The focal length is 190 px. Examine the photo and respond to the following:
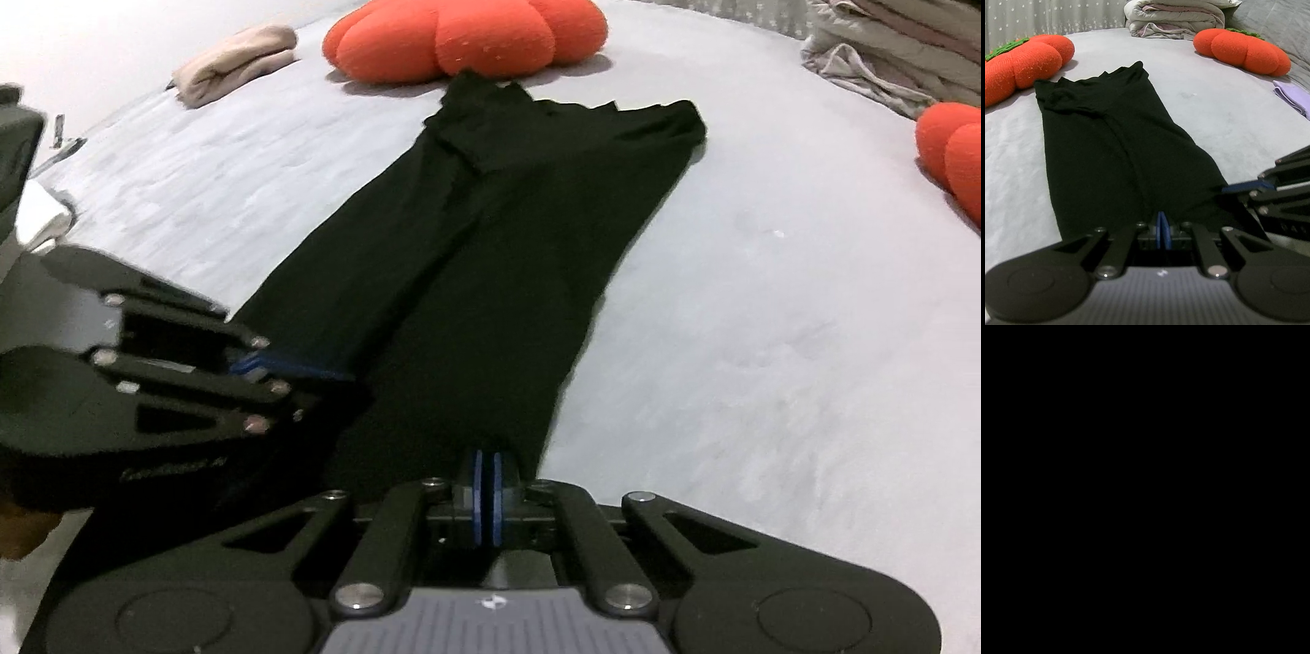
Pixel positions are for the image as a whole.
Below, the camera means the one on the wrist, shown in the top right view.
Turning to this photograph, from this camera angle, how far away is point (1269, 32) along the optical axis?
2.000ft

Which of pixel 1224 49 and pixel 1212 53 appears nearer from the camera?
pixel 1224 49

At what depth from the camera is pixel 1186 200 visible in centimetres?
17.1

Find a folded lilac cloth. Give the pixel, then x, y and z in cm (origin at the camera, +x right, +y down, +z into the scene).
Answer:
(1303, 102), at (44.0, -18.2, 37.5)

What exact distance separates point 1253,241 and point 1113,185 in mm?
131

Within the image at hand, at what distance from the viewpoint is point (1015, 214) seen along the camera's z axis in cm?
15.1

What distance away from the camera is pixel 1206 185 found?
0.597 ft

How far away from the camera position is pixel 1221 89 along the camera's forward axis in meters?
0.37

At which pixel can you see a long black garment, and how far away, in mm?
[1113,150], 207 mm

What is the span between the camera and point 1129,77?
1.085ft

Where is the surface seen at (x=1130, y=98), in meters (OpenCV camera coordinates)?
(-0.029, -0.103, 0.287)

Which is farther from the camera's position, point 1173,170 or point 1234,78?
point 1234,78

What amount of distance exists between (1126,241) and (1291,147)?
12.28 inches

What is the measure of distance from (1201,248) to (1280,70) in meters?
0.70

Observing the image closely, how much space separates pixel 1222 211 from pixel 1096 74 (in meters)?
0.39

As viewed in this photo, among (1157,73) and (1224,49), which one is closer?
(1157,73)

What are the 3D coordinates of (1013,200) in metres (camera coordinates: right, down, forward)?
(-0.147, 0.039, 0.161)

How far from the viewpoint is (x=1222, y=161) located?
0.712ft

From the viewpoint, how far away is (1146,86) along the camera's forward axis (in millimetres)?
331
